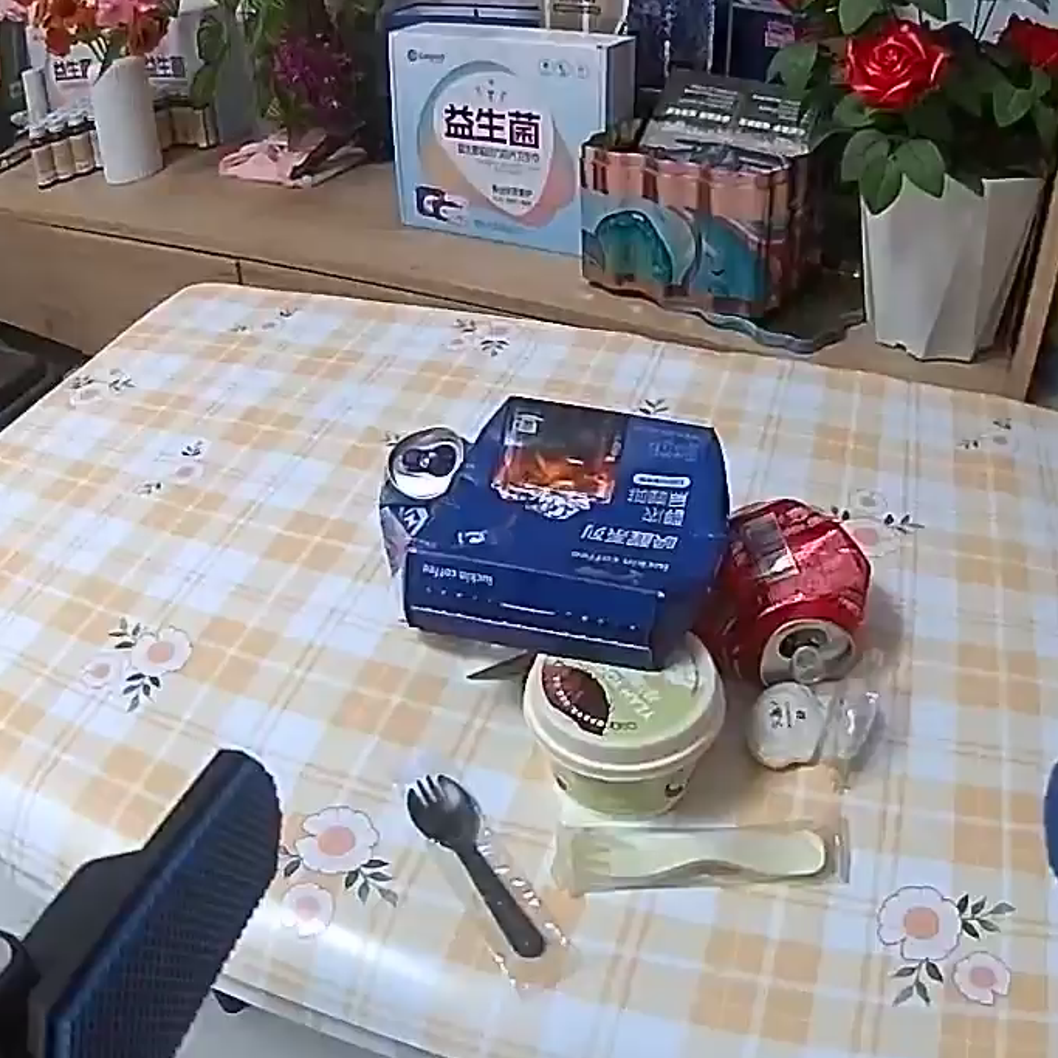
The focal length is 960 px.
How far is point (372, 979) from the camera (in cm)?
35.5
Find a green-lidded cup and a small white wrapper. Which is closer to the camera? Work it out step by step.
Green-lidded cup: pixel (623, 719), depth: about 39.6 cm
Small white wrapper: pixel (806, 727), depth: about 46.4 cm
Comparison: 39.6 < 46.4
Closer to the camera: green-lidded cup
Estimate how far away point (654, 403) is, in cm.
72.1
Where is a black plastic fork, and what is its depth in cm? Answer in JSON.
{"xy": [480, 882], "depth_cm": 39.3}
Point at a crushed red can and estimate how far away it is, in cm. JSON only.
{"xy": [798, 587], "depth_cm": 50.0}
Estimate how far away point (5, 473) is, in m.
0.607
